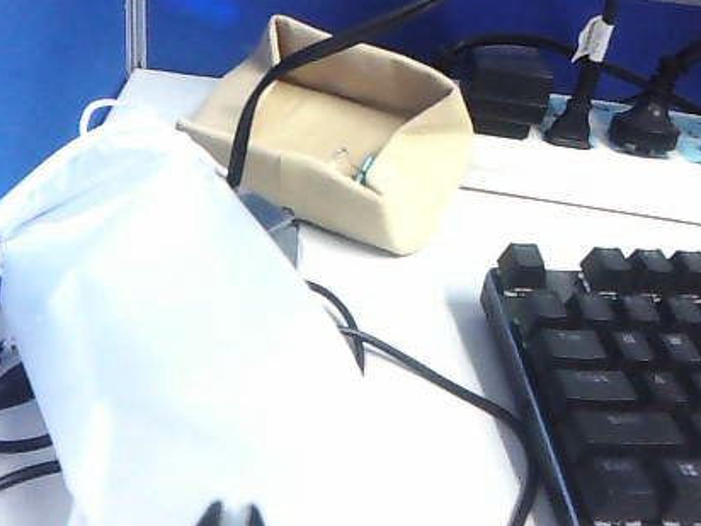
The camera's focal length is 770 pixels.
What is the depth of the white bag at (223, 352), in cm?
24.0
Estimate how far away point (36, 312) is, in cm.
26.4
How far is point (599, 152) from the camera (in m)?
0.453
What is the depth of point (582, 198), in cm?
45.3
